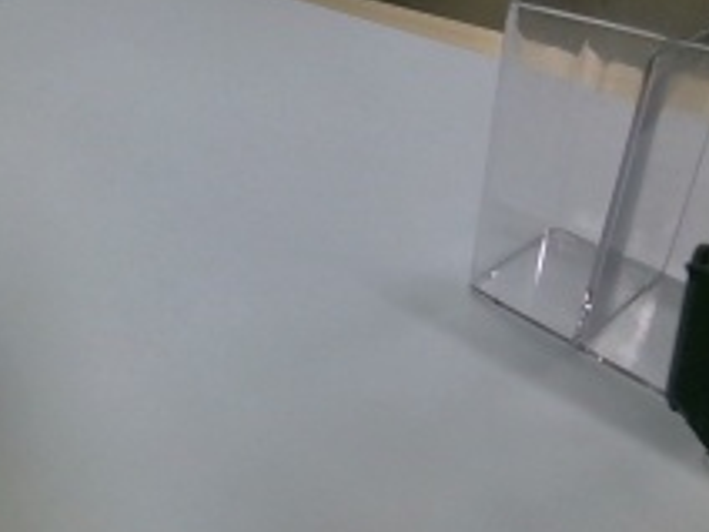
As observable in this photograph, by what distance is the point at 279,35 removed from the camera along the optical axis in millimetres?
475

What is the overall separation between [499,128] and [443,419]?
0.285 feet

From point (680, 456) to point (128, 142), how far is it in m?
0.262

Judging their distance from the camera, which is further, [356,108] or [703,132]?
[356,108]

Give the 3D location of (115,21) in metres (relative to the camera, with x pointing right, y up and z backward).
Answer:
(-0.172, 0.176, -0.495)

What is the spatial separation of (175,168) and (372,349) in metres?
0.144

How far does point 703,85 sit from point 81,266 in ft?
0.669

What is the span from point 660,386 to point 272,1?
41.4 centimetres

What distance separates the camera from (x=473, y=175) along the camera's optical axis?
33.0 centimetres

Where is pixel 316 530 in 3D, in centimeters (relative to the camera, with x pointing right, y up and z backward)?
(-1.0, -6.4, -18.0)

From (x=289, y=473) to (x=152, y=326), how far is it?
0.243 ft

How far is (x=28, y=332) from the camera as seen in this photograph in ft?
0.751

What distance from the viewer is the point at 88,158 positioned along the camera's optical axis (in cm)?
32.9

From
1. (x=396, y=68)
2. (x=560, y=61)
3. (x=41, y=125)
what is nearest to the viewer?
(x=560, y=61)

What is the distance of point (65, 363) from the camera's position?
0.718 feet

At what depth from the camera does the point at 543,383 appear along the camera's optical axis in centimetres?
22.6

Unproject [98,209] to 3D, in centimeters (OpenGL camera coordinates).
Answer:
(-10.7, 2.4, -29.3)

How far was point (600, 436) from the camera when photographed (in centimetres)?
21.1

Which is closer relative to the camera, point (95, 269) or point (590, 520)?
point (590, 520)

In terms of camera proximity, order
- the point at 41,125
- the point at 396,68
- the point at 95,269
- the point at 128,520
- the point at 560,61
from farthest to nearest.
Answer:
the point at 396,68 → the point at 41,125 → the point at 95,269 → the point at 560,61 → the point at 128,520

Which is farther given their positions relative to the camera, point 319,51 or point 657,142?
point 319,51

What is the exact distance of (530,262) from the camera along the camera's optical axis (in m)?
0.239

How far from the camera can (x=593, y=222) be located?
21.6 cm
